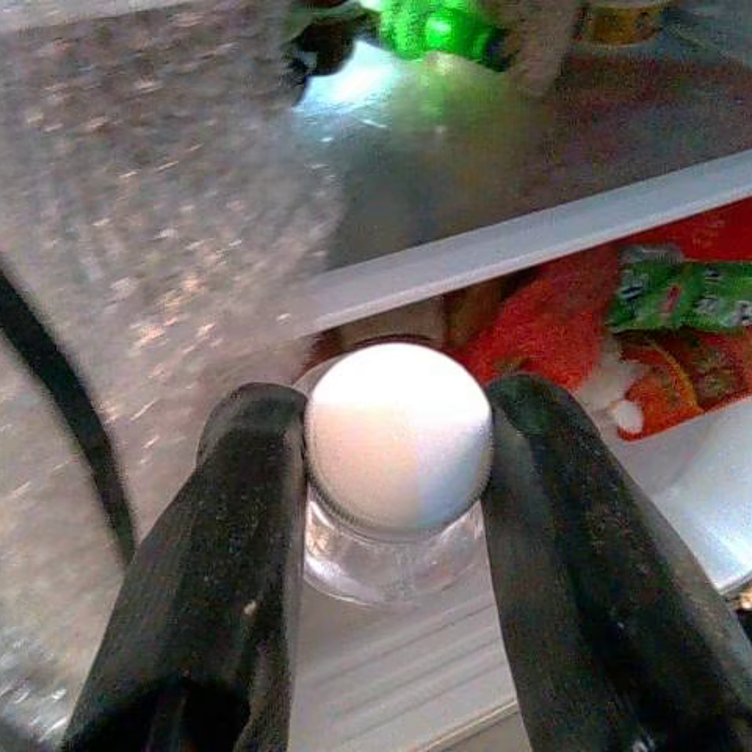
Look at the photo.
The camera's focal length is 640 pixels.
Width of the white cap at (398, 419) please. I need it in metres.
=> 0.027
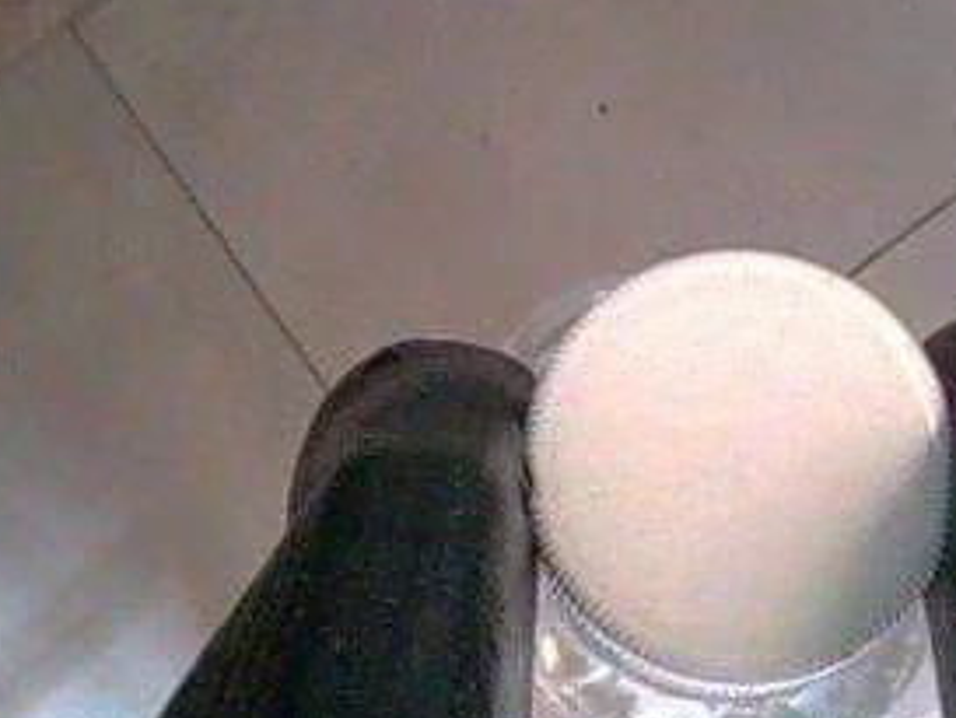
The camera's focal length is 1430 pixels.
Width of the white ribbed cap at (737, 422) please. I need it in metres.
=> 0.026
